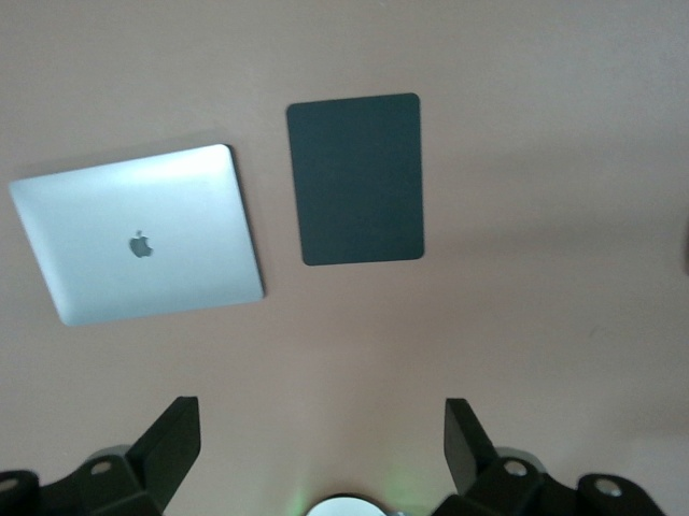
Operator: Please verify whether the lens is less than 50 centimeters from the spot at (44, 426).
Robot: Nope
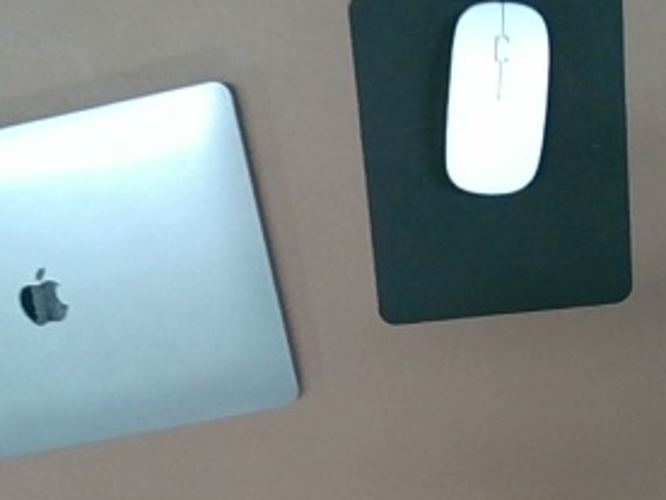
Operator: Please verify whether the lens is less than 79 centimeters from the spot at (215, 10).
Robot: Yep
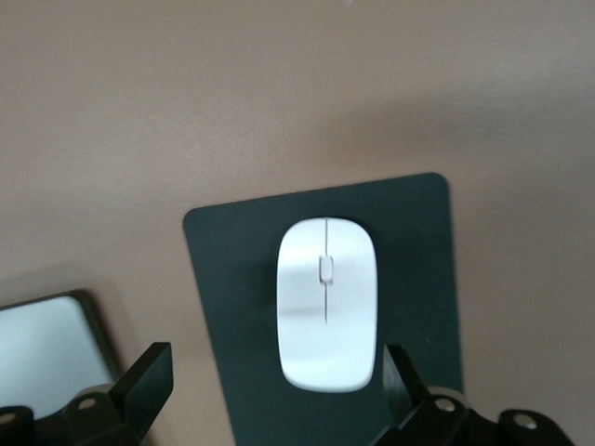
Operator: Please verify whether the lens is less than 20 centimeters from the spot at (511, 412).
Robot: Yep
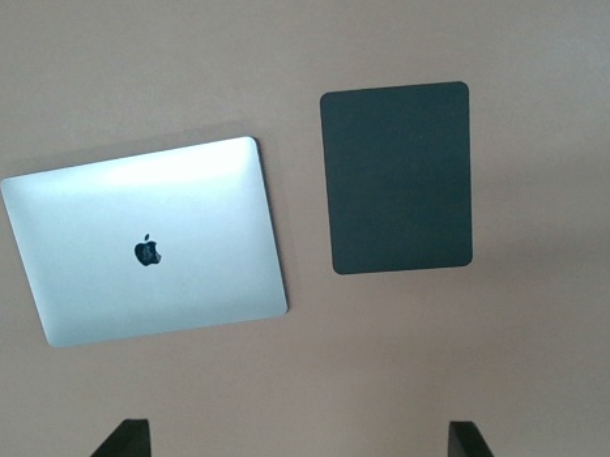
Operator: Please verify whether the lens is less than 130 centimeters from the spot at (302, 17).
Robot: Yep
